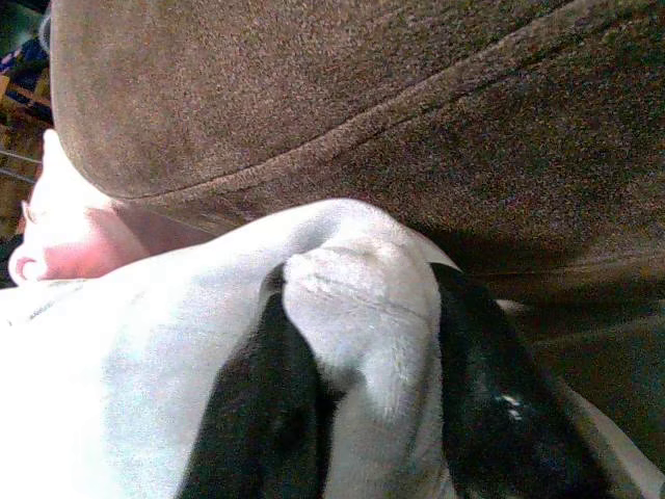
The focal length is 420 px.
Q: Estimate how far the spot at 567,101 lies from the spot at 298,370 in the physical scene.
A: 0.068 metres
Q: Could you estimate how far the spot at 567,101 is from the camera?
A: 0.077 metres
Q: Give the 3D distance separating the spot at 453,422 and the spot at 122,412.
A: 0.072 metres
